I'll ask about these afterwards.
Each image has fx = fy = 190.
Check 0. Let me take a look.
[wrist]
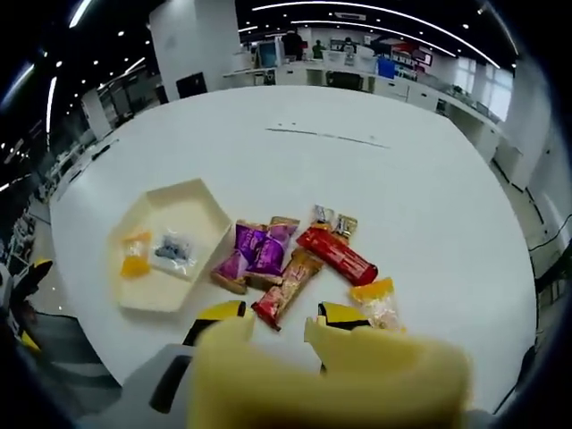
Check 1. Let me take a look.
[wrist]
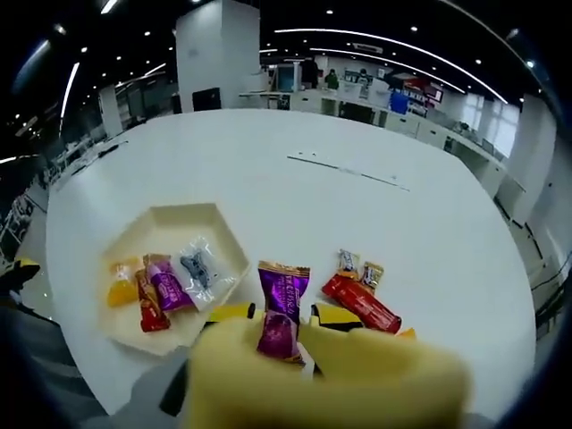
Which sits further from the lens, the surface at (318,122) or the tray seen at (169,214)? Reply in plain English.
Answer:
In this photo, of the tray seen at (169,214) and the surface at (318,122), the more distant one is the surface at (318,122).
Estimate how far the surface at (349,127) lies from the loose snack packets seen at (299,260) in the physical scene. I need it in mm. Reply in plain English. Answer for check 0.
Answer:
distance from the loose snack packets seen at (299,260) to the surface at (349,127) is roughly 390 millimetres
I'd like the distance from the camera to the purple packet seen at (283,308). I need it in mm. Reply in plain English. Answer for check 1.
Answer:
Seen from the camera, the purple packet seen at (283,308) lies at a depth of 110 millimetres.
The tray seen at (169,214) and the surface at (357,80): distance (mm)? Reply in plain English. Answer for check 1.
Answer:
The distance from the tray seen at (169,214) to the surface at (357,80) is 6472 millimetres.
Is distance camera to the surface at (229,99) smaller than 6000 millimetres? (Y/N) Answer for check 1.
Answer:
Y
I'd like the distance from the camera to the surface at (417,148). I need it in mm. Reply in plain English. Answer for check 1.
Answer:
Seen from the camera, the surface at (417,148) lies at a depth of 592 millimetres.
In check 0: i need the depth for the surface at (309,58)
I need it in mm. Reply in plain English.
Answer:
The depth at the surface at (309,58) is 3758 millimetres.
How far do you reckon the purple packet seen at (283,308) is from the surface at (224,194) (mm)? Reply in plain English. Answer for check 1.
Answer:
Going straight from the purple packet seen at (283,308) to the surface at (224,194) covers 251 millimetres.
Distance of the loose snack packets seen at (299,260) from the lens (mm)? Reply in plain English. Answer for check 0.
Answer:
From the look of it, the loose snack packets seen at (299,260) are 194 millimetres from the camera.
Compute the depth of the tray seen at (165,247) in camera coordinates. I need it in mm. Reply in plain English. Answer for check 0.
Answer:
In camera coordinates, the tray seen at (165,247) has a depth of 208 millimetres.
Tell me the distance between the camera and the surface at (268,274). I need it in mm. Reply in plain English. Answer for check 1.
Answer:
The surface at (268,274) has a depth from the camera of 125 millimetres.
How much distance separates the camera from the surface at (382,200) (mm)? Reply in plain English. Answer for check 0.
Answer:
The camera sees the surface at (382,200) at a depth of 254 millimetres.
